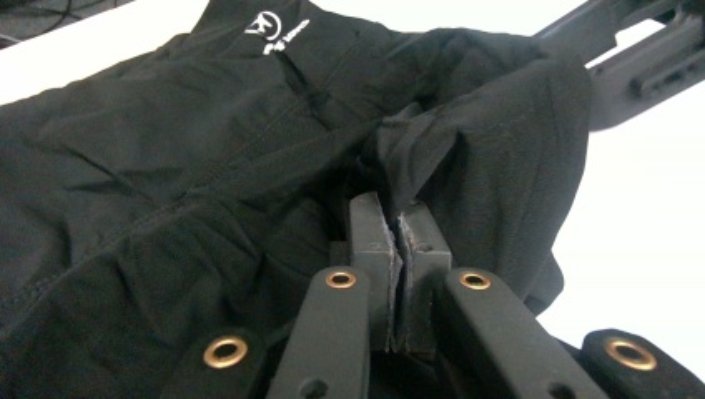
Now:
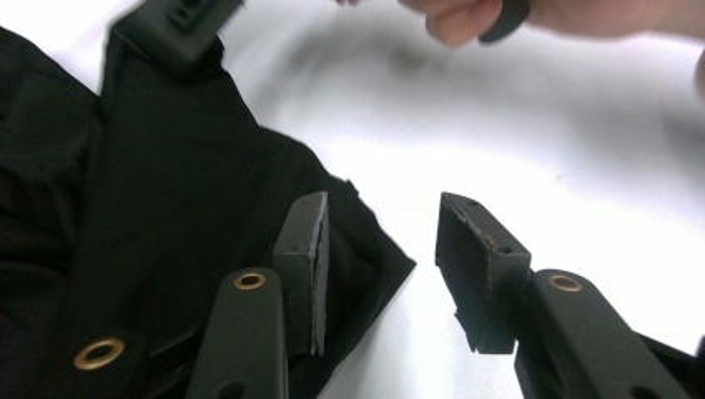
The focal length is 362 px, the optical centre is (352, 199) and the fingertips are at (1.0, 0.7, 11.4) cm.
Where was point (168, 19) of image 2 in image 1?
[632, 85]
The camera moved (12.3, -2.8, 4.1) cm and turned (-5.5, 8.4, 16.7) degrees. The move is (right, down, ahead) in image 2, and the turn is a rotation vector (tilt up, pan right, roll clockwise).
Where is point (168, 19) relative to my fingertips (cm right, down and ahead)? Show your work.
Match in image 1: (632, 85)
Lens distortion: small
Without the rotation = (632, 85) rotated by (5.5, -8.4, -16.7) degrees = (520, -8)
Disparity in x = 520 - 168 = 352 px
Pixels from centre = 520 - 352 = 168 px
Depth = (focal length * move right - pixels from centre * move ahead) / disparity = (362 * 12.3 - 168 * 4.1) / 352 = (4452.6 - 688.8) / 352 = 3763.8 / 352 = 10.7 cm
Right of the camera = (x - centre x) * depth / focal length = (168 - 352) * 10.7 / 362 = -5.4 cm
Down from the camera = (y - centre y) * depth / focal length = (19 - 199) * 10.7 / 362 = -5.3 cm
From the fingertips = (right, down, depth) - fingertips = (-5.4, -5.3, 10.7) - (1.0, 0.7, 11.4) = (-6.4, -6.0, -0.7) cm
Is that point where the fingertips would close? no
